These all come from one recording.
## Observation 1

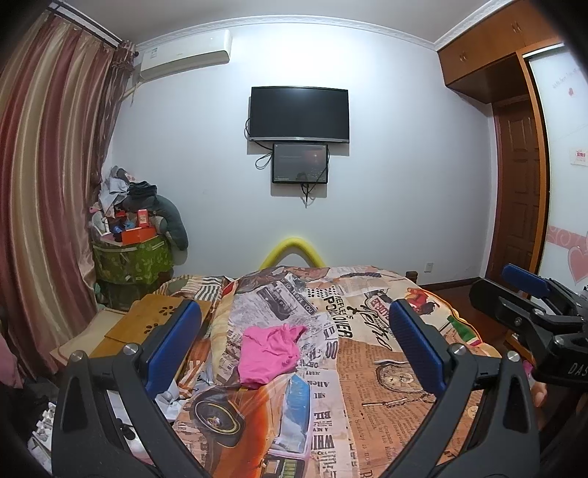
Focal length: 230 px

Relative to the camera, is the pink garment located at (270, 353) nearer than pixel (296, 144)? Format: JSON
{"value": true}
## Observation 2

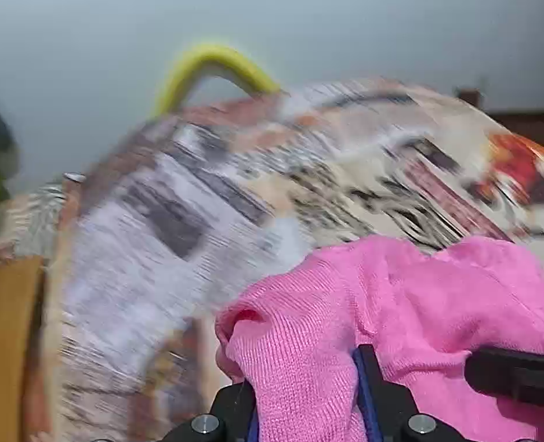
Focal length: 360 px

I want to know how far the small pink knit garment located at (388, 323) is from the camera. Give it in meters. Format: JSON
{"value_m": 0.12}
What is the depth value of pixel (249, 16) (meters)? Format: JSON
{"value_m": 1.16}
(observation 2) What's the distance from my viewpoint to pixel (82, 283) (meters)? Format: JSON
{"value_m": 0.44}
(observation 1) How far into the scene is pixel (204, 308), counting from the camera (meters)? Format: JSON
{"value_m": 0.83}
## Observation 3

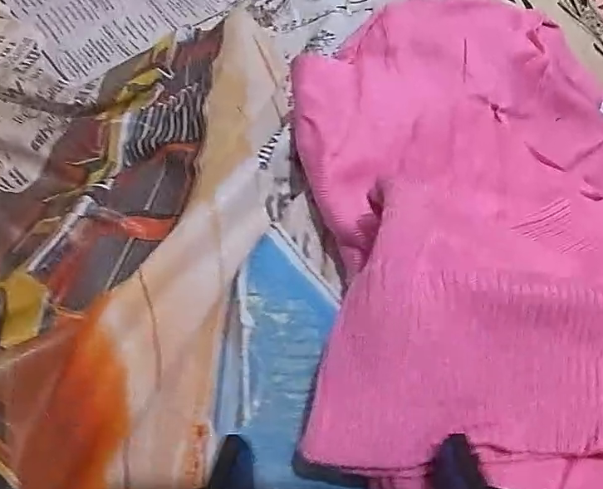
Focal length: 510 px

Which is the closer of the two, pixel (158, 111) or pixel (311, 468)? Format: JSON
{"value": "pixel (311, 468)"}
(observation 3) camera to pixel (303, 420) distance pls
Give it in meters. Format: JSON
{"value_m": 0.14}
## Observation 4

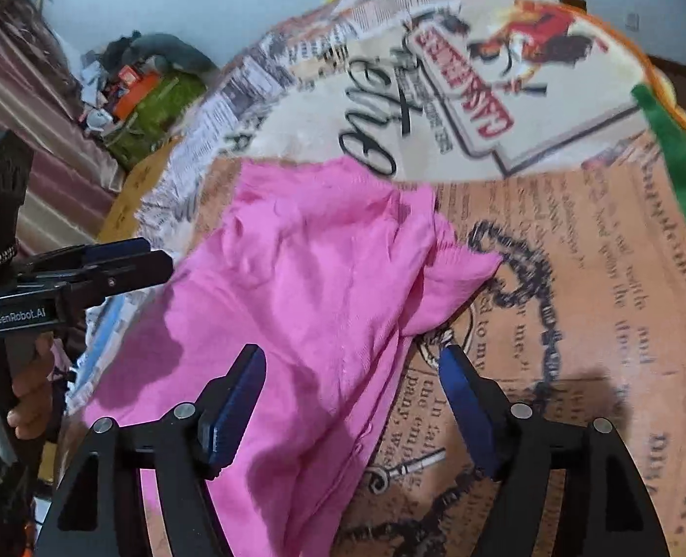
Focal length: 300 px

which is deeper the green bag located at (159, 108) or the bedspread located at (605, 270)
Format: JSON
{"value": "green bag"}
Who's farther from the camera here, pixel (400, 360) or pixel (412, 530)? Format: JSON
{"value": "pixel (400, 360)"}
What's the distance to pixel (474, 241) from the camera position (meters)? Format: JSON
{"value_m": 0.19}
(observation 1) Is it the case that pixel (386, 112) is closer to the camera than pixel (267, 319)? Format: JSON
{"value": false}
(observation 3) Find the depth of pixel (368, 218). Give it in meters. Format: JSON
{"value_m": 0.16}
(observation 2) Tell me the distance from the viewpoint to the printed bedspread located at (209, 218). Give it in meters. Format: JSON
{"value_m": 0.52}
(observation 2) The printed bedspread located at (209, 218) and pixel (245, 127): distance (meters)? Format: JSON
{"value_m": 0.17}
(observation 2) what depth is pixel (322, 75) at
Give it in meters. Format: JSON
{"value_m": 1.37}
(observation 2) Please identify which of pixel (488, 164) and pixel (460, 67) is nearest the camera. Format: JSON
{"value": "pixel (488, 164)"}
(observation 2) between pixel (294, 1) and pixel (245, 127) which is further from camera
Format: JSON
{"value": "pixel (294, 1)"}
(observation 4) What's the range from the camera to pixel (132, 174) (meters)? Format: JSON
{"value_m": 0.79}
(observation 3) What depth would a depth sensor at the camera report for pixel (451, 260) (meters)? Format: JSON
{"value_m": 0.14}
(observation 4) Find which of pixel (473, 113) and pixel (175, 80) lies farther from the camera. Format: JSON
{"value": "pixel (175, 80)"}
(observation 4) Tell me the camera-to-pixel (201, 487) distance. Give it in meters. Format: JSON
{"value_m": 0.05}
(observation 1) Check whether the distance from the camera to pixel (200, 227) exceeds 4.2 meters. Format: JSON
{"value": false}
